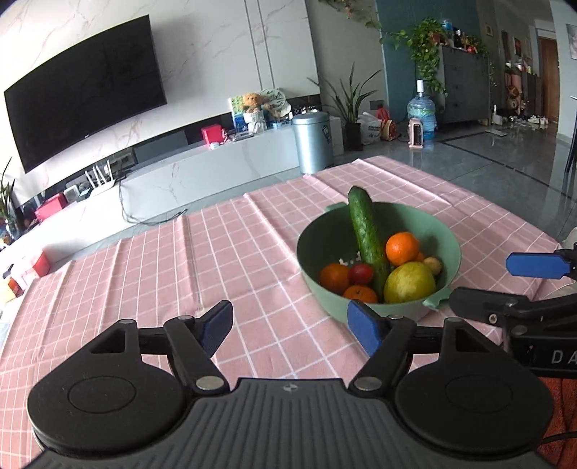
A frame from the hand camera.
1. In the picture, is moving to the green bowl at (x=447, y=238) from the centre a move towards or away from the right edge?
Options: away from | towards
towards
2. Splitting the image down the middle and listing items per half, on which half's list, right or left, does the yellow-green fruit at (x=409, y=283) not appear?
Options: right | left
left
